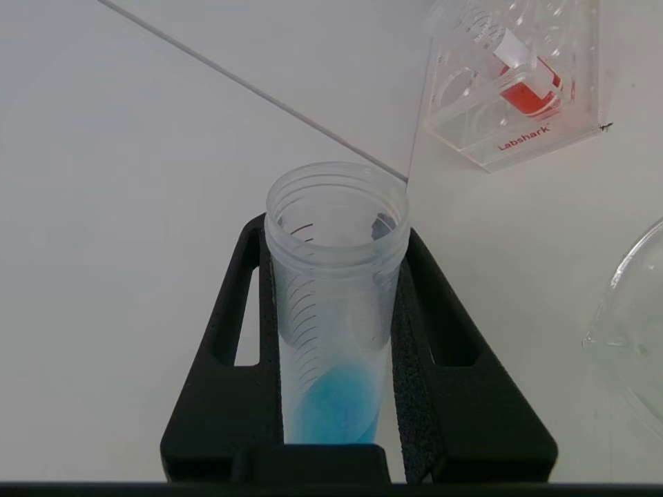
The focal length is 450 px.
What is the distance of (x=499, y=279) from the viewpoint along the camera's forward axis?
32.7cm

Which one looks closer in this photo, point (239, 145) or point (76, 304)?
point (76, 304)

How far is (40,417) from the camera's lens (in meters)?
0.242

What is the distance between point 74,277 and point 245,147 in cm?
15.8

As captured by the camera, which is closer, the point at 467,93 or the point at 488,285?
the point at 467,93

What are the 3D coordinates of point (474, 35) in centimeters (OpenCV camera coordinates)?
(8.2, -12.3, 26.4)

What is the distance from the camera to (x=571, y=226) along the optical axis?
29.3 cm

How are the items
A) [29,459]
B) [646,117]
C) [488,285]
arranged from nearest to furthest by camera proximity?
[29,459] < [646,117] < [488,285]

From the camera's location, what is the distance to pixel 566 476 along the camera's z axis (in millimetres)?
252

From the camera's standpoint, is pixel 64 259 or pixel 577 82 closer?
pixel 64 259

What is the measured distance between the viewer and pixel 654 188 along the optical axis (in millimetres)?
267

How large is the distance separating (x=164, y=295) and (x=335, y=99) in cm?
23.0

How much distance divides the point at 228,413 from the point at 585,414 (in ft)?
0.818

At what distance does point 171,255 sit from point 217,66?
154 millimetres

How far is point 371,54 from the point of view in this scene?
0.436 metres

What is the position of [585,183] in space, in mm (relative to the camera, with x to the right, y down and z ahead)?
(159, -41, 295)

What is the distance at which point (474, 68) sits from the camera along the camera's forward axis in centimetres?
28.6

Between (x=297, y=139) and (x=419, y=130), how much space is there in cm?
13.8

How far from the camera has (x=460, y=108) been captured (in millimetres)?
298

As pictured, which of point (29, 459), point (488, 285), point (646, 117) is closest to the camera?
point (29, 459)

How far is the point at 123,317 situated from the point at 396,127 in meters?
0.304

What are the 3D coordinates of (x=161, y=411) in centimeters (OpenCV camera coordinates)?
(-11.1, 10.7, 28.3)

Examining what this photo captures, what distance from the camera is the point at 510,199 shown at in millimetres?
334
